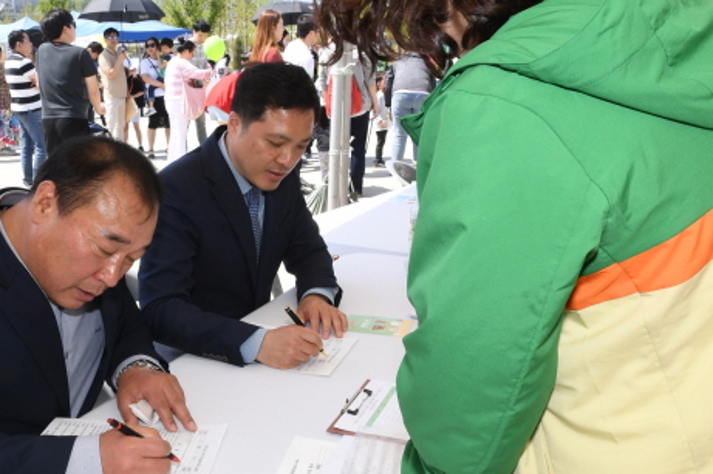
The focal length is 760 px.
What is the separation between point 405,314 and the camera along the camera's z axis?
2.25 meters

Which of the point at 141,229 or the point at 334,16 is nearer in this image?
the point at 334,16

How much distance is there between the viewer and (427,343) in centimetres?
77

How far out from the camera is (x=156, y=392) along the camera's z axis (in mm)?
1542

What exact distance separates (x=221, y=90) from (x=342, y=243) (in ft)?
7.78

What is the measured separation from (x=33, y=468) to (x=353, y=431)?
1.97 ft

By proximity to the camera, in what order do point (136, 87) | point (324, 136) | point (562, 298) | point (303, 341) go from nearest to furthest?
point (562, 298) < point (303, 341) < point (324, 136) < point (136, 87)

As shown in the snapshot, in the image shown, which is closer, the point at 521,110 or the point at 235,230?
the point at 521,110

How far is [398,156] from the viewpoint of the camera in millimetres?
7314

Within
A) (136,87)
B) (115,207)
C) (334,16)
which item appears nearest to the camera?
(334,16)

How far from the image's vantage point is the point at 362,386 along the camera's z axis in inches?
66.7

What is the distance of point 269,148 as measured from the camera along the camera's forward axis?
2.24 m

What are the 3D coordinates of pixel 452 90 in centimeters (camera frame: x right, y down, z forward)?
(9, -14, 74)

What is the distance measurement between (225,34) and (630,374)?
2891 cm

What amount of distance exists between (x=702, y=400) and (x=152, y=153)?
997 centimetres

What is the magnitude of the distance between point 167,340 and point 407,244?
1.28m

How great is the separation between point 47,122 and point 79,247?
18.7 feet

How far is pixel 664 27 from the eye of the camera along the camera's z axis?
716mm

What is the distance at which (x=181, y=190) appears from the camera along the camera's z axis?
2.18 metres

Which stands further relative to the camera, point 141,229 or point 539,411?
point 141,229

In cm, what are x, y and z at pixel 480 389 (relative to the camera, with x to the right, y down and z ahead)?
(12, 15, 73)

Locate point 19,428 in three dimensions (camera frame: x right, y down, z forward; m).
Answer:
(-0.69, 0.39, 1.50)

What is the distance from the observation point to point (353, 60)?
5.15 metres
